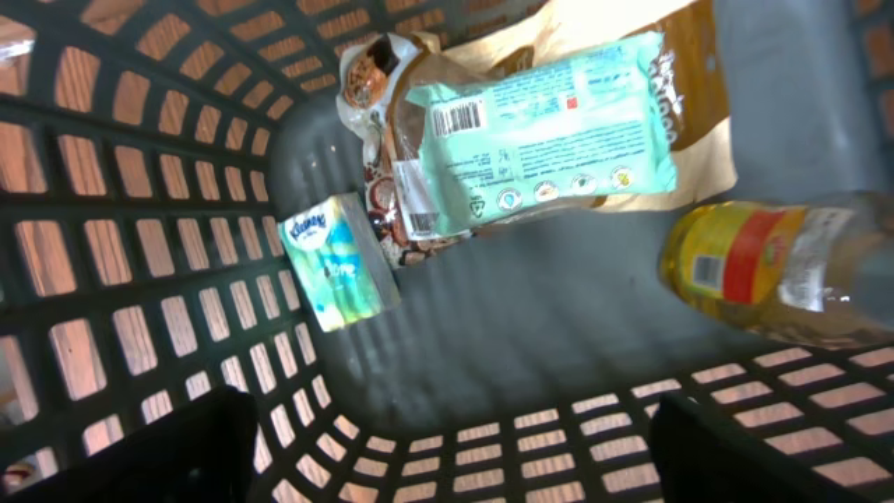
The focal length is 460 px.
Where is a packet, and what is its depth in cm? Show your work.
Pixel: (541, 137)
Edge pixels: (396, 165), (659, 111)
Apparent size = √((659 - 396)² + (165 - 111)²) = 268 px
Real size ≈ 14.0 cm
Depth = focal length · real size / apparent size = 460 · 14.0 / 268 = 24.0 cm
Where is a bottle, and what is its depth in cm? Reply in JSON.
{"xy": [780, 267], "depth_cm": 16.8}
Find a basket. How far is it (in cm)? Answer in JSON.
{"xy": [477, 398], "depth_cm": 29.9}
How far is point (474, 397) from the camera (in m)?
0.299
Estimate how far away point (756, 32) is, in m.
0.270
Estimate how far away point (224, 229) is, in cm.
24.1
